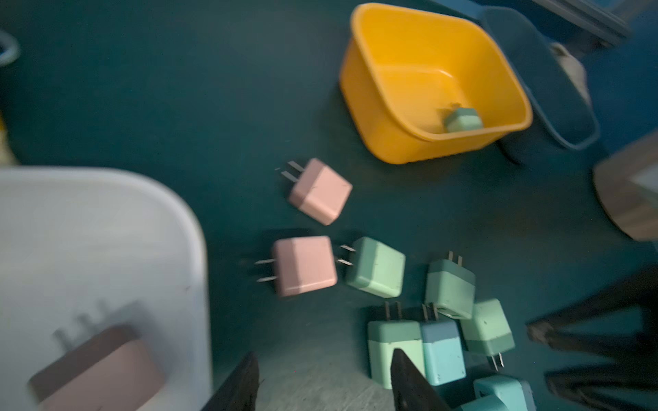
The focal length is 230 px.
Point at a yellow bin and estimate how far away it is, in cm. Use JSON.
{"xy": [423, 62], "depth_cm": 33.5}
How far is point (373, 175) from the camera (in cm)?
25.3
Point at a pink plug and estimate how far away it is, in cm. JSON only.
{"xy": [320, 190], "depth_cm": 19.6}
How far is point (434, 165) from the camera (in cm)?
29.1
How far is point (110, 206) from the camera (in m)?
0.134
